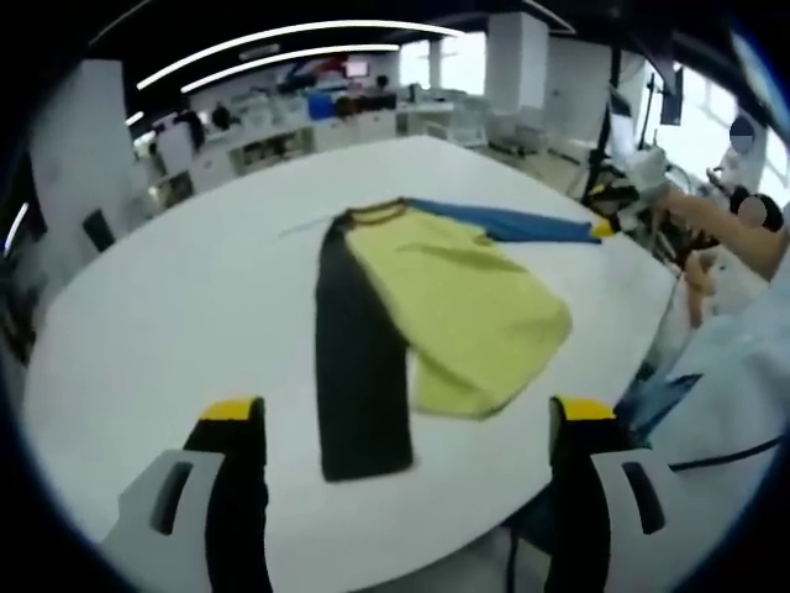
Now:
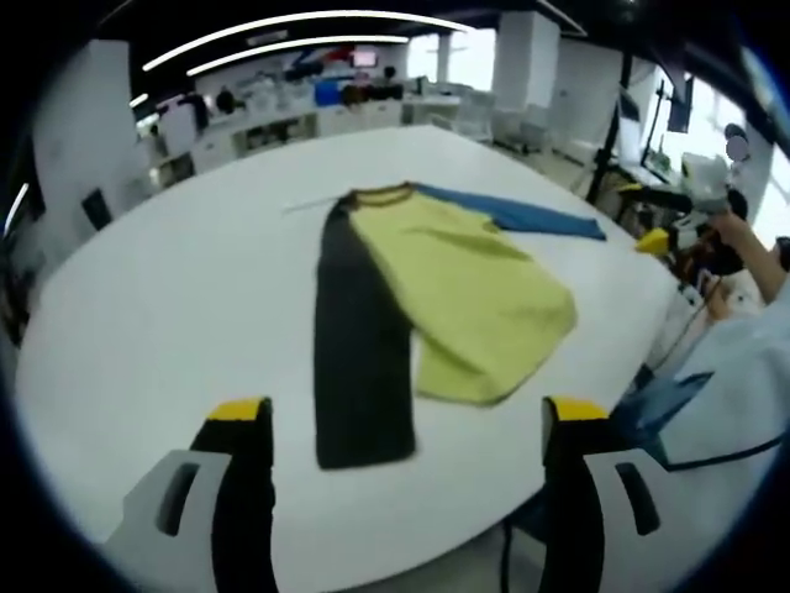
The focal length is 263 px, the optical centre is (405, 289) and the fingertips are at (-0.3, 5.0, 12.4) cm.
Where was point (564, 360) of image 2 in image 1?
[559, 369]
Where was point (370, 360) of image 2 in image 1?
[369, 377]
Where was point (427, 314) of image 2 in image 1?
[422, 332]
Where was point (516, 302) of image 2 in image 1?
[510, 315]
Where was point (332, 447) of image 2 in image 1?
[335, 460]
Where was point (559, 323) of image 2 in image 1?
[554, 333]
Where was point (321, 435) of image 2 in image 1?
[325, 449]
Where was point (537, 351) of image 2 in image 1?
[531, 363]
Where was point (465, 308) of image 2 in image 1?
[460, 324]
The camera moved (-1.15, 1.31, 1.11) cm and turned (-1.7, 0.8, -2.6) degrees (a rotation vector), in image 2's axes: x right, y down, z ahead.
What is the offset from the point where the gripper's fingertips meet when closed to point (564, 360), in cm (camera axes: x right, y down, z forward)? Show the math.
In image 1: (559, 369)
Lens distortion: too large to triangulate
Depth by eye ≈ 25.8 cm
Right of the camera ≈ 18.7 cm
Down from the camera ≈ 8.3 cm
From the fingertips = (right, down, depth) − fingertips = (18.7, 8.3, 25.8) − (-0.3, 5.0, 12.4) = (19.0, 3.3, 13.4) cm
Would closing now pinch that exact spot? no
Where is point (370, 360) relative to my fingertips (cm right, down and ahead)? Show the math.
In image 1: (369, 377)
Lens distortion: small
Corrected for the turn = (369, 377) rotated by (1.7, -0.8, 2.6) degrees = (362, 367)
Disparity in x = 362 − 370 = -8 px, too small to triangulate
Depth by eye ≈ 25.7 cm
Right of the camera ≈ -3.4 cm
Down from the camera ≈ 7.1 cm
From the fingertips = (right, down, depth) − fingertips = (-3.4, 7.1, 25.7) − (-0.3, 5.0, 12.4) = (-3.1, 2.1, 13.3) cm
Would closing now pinch that exact spot? no
